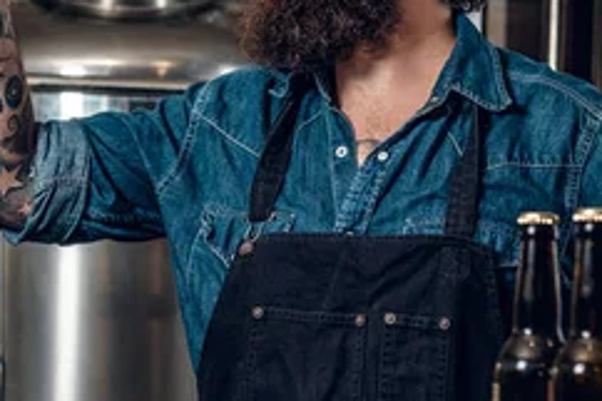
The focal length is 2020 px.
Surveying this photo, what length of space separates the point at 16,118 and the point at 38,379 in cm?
204

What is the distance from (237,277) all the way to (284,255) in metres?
0.07

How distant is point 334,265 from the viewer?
7.33 ft

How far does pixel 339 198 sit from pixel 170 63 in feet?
6.83

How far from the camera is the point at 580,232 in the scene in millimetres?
1590

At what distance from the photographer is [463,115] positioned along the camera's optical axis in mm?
2415

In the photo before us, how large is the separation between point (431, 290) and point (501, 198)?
0.61 ft

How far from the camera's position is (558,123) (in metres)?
2.40

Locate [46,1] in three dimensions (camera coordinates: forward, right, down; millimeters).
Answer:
(4573, -579, -452)

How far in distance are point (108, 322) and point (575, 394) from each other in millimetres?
2858

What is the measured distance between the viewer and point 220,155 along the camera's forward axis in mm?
2455

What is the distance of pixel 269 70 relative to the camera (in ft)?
8.25

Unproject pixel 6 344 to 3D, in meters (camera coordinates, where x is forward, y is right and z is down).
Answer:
(4.33, -0.63, 0.31)

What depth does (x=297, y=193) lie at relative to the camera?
2395 millimetres

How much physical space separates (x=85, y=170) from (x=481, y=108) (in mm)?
482

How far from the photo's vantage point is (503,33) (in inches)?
252

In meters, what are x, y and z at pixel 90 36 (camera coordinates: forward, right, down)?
(4.42, -0.46, -0.36)

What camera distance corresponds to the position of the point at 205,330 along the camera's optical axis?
2.43 m
